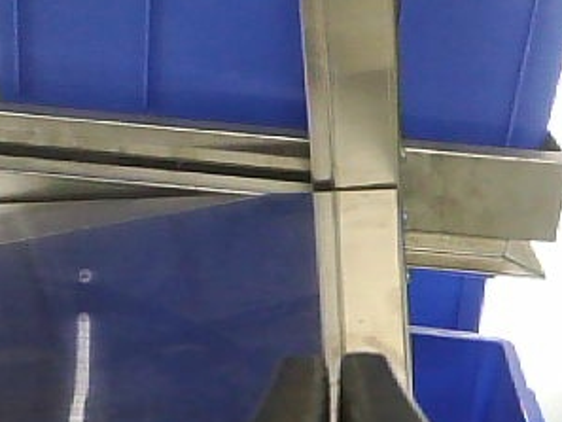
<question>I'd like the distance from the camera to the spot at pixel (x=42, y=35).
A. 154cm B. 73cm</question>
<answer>B. 73cm</answer>
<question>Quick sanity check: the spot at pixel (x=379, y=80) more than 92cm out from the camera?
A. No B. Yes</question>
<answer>A. No</answer>
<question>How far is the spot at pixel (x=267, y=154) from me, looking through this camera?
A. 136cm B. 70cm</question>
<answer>B. 70cm</answer>
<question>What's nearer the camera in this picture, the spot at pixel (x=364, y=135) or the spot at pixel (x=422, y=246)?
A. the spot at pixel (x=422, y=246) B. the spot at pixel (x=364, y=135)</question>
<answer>B. the spot at pixel (x=364, y=135)</answer>
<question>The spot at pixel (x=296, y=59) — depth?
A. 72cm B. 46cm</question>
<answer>A. 72cm</answer>
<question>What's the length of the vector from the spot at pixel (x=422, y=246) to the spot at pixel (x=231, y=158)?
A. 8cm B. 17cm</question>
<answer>B. 17cm</answer>
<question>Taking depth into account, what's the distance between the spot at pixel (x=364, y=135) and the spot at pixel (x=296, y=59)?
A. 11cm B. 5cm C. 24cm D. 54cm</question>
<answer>A. 11cm</answer>
